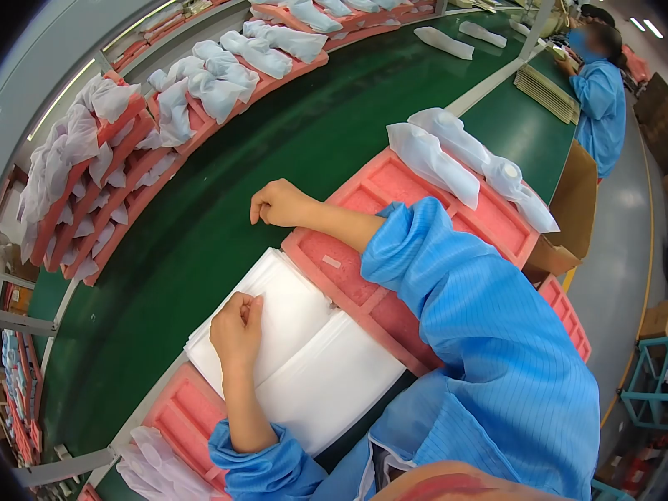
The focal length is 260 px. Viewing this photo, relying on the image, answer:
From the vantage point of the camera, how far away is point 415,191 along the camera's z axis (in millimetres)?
436

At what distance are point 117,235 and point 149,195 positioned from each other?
4.93 inches

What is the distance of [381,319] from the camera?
1.229 ft

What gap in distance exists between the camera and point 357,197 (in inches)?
17.18

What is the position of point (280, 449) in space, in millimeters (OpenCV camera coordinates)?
(-75, 262, 260)

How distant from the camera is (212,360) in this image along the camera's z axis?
0.349m

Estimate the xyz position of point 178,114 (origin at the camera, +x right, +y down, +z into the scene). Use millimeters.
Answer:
(-345, -302, 430)

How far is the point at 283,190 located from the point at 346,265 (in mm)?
150

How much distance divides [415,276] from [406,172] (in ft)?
0.739

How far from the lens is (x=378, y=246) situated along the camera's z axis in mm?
320

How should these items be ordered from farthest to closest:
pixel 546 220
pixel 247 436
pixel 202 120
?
pixel 202 120 → pixel 546 220 → pixel 247 436

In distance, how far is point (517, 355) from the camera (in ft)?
0.455

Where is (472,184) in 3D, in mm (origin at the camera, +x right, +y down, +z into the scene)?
(234, -114, 381)

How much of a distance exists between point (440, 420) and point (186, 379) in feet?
1.323

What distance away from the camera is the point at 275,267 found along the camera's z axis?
0.389 metres

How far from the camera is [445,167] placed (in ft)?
1.256

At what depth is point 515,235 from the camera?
39.6cm

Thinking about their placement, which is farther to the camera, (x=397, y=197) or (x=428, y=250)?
(x=397, y=197)

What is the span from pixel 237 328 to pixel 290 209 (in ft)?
0.594

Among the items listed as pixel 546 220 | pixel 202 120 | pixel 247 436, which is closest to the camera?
pixel 247 436

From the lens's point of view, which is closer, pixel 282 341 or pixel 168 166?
pixel 282 341

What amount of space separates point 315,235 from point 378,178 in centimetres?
15.4
